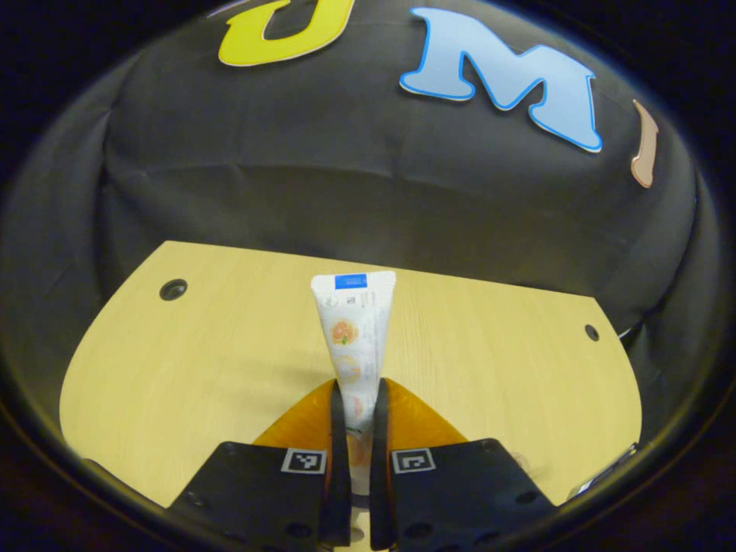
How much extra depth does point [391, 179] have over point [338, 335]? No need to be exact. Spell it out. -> Twelve inches
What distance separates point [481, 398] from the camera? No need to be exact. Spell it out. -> Eleven inches
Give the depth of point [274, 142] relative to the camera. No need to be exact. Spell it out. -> Fifteen inches
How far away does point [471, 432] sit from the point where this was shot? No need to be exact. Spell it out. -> Nine inches
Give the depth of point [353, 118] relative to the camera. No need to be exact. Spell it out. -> Fourteen inches
